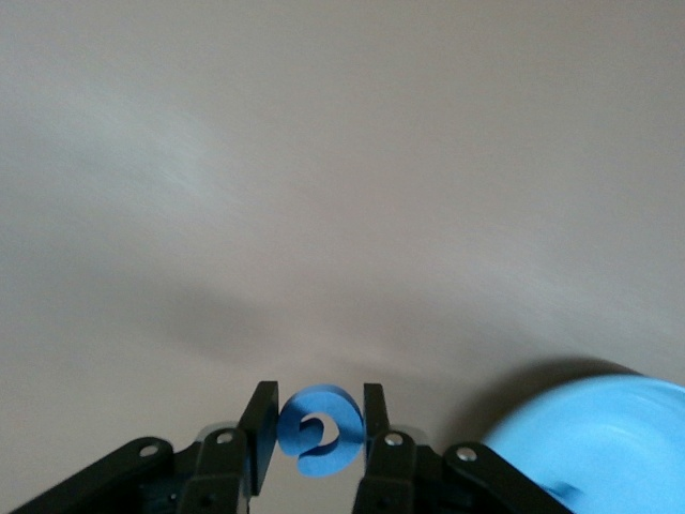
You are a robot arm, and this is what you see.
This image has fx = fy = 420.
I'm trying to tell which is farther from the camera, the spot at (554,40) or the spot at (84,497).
spot at (554,40)

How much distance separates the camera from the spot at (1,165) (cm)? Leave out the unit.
24

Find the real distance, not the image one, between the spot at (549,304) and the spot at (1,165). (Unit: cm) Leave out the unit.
34

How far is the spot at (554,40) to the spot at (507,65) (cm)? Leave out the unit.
3

